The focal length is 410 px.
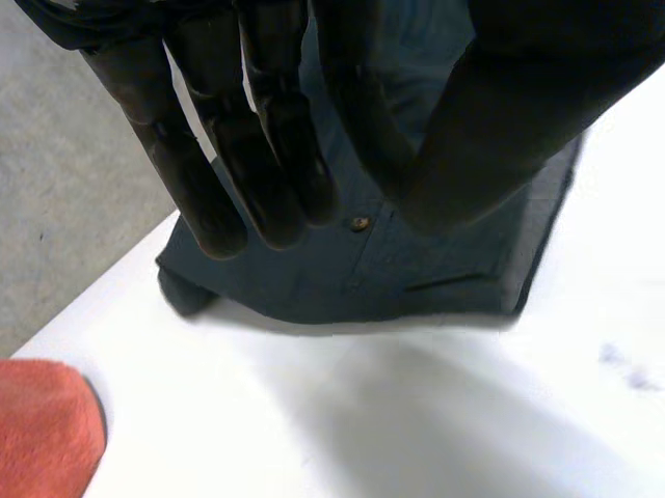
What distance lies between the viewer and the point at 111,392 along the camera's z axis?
0.360 m

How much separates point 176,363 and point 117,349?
0.115m

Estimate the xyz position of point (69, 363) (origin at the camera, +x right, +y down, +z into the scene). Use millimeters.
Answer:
(-299, 126, 457)

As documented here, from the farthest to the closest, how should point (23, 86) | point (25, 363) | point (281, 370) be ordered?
1. point (23, 86)
2. point (25, 363)
3. point (281, 370)

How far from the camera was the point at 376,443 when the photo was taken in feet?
0.742

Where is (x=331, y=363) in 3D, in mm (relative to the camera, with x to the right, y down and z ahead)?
(-1, 74, 271)

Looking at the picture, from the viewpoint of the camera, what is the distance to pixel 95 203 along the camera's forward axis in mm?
629

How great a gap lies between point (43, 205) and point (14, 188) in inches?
1.59

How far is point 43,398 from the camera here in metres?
0.335

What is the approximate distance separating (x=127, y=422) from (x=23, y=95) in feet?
1.634

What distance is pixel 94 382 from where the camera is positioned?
0.391 m

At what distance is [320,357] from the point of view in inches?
10.94

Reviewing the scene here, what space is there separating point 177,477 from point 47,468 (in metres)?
0.114

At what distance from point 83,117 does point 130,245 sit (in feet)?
0.670

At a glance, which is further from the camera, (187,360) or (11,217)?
(11,217)

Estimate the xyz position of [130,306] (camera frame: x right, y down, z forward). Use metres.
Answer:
(-0.240, 0.064, 0.480)

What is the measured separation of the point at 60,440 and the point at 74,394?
49 millimetres

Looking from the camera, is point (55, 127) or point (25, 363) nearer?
point (25, 363)

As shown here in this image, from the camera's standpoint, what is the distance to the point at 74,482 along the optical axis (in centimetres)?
28.6

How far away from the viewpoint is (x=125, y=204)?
65.4 cm

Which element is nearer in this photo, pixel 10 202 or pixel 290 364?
pixel 290 364

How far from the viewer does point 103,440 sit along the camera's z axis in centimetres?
31.1

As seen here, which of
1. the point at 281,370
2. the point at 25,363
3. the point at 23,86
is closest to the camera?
the point at 281,370
